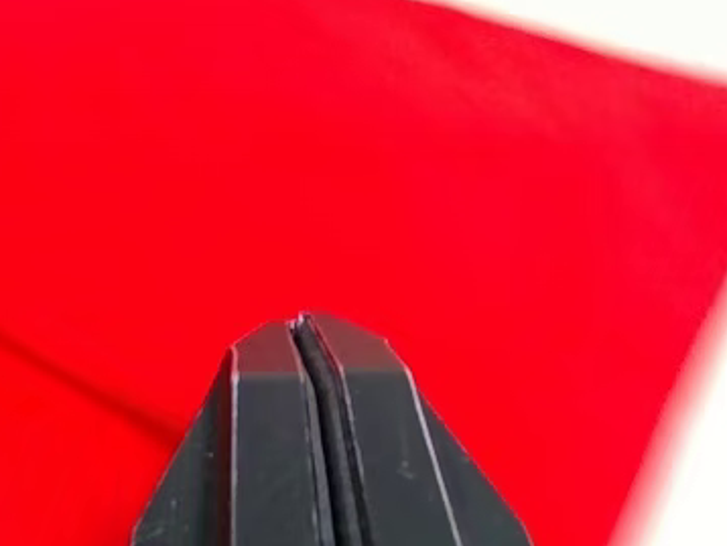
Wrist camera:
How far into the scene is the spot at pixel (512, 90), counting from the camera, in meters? 0.201
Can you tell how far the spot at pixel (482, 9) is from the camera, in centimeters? 24.5
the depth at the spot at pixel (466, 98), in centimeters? 19.8
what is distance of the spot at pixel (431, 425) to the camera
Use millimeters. 70
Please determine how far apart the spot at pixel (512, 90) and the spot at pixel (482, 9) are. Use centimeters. 5.6
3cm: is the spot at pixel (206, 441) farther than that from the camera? yes
